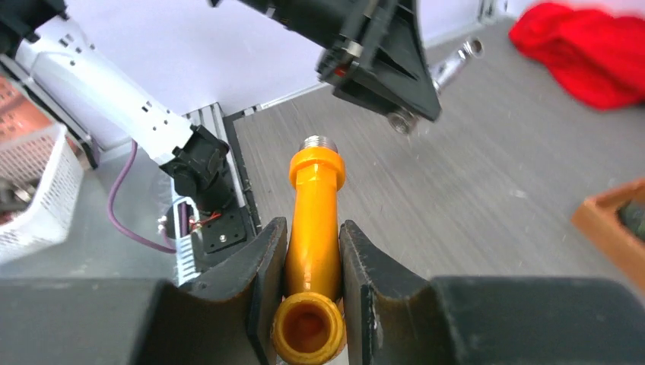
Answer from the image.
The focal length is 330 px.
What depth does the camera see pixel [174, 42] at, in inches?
about 25.9in

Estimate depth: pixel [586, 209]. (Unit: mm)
about 397mm

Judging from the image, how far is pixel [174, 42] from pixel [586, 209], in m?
about 0.742m

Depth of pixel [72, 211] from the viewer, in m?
about 0.641m

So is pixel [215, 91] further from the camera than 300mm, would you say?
yes

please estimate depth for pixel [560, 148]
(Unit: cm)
about 49.4cm

